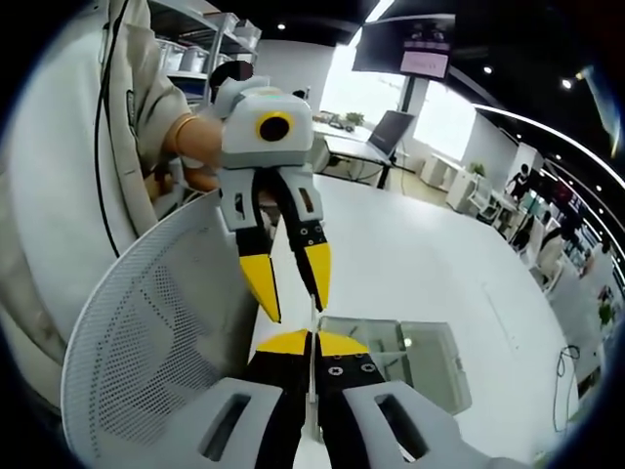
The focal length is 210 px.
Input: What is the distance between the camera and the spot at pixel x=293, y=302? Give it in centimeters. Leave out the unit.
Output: 31.5
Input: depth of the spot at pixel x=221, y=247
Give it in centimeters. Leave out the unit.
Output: 26.2
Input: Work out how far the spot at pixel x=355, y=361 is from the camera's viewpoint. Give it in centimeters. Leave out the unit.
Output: 7.4
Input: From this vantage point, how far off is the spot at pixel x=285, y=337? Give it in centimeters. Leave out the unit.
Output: 9.6
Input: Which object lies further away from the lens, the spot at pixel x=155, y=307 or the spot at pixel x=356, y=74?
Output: spot at pixel x=356, y=74
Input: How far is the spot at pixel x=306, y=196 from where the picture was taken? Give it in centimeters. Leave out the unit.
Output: 17.5
